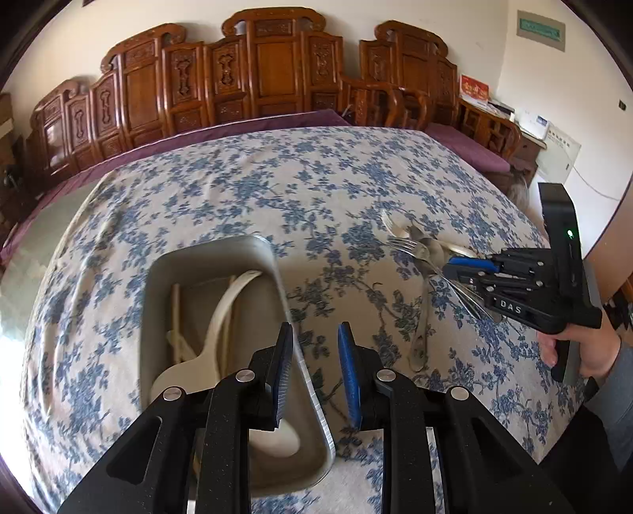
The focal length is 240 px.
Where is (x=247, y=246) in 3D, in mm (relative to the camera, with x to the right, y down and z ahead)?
(-65, -21, 224)

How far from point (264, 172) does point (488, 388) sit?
0.454 metres

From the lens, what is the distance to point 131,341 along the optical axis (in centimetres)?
19.4

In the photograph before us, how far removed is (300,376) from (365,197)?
278 millimetres

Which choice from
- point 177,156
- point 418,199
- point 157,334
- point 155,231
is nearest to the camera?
point 157,334

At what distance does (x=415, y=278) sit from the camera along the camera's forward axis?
10.33 inches

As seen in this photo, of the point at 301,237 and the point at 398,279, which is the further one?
the point at 301,237

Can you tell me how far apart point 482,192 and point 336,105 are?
98.5 centimetres

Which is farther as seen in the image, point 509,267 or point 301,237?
point 301,237

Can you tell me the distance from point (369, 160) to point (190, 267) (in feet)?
1.304

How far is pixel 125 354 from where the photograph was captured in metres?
0.184

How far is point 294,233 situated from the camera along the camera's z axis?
301mm

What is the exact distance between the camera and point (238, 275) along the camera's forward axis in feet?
0.815

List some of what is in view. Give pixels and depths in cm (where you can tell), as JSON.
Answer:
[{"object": "blue-flowered tablecloth", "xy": [245, 190], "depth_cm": 36.6}, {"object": "cream plastic spoon", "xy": [218, 328], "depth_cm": 18.3}, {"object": "long grey plastic utensil tray", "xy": [277, 277]}]

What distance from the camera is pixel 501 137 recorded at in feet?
2.964

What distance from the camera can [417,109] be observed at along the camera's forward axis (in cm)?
76.9

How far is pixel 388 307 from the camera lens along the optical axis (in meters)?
0.238

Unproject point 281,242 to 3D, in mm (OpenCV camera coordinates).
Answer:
(-42, -32, 289)
